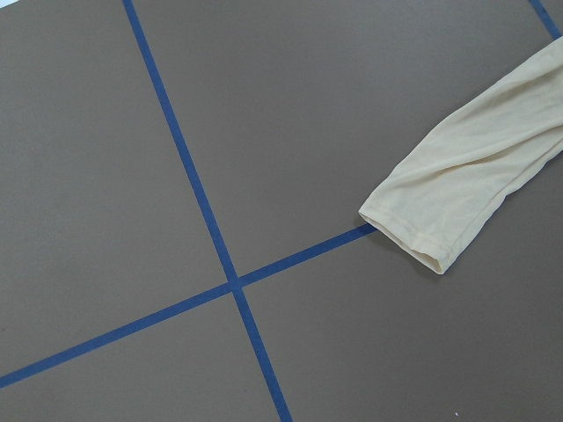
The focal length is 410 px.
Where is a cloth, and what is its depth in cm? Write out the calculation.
Pixel: (489, 147)
Edges: (450, 115), (523, 185)
Size in the image = √((523 - 450)² + (185 - 115)²) = 101 px
Actual size ≈ 9.6 cm
Distance = focal length · actual size / size in the image = 410 · 9.6 / 101 = 39.0 cm
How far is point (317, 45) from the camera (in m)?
0.435
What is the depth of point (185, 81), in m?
0.436
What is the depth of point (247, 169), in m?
0.413
